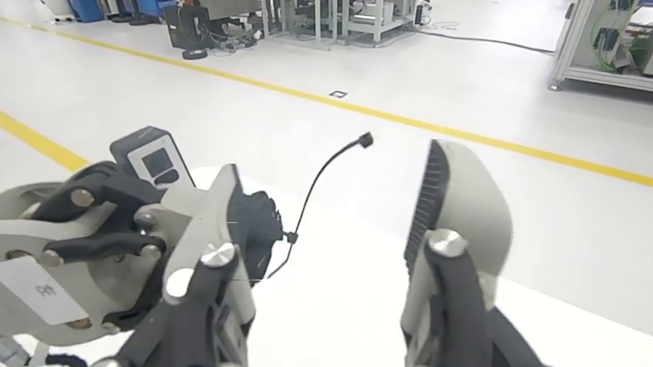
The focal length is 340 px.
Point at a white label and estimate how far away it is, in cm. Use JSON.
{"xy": [19, 275], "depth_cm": 13.7}
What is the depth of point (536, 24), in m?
4.302
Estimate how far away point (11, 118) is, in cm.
229.6
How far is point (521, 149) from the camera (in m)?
1.984
